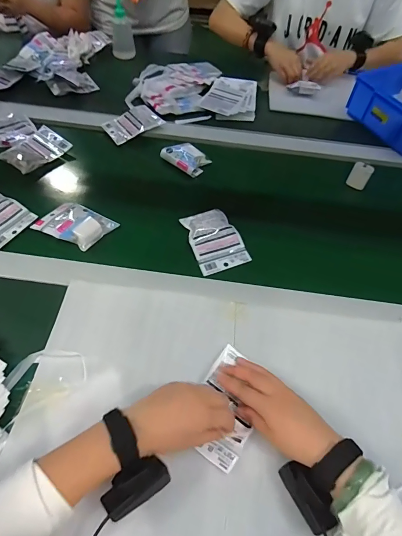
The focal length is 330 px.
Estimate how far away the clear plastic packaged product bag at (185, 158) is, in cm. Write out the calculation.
Edge pixels: (163, 148), (202, 173)
Real span ≈ 10.5 cm
Span in the image = √((202 - 163)² + (173 - 148)²) = 46 px
Depth = focal length × real span / span in the image = 330 × 10.5 / 46 = 75.3 cm
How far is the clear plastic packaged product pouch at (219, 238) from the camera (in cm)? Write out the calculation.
Edge pixels: (203, 212), (228, 269)
Real span ≈ 11.8 cm
Span in the image = √((228 - 203)² + (269 - 212)²) = 62 px
Depth = focal length × real span / span in the image = 330 × 11.8 / 62 = 62.8 cm
